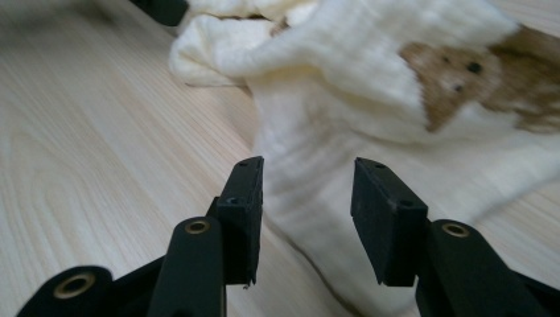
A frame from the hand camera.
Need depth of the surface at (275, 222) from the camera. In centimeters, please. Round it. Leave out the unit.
13
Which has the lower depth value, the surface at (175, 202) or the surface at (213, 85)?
surface at (175, 202)
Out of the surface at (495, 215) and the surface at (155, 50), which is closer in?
surface at (495, 215)
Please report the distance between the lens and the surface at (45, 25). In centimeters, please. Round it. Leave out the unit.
22
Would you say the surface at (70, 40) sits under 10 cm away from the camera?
no
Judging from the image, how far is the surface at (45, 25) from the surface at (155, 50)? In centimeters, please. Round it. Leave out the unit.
11
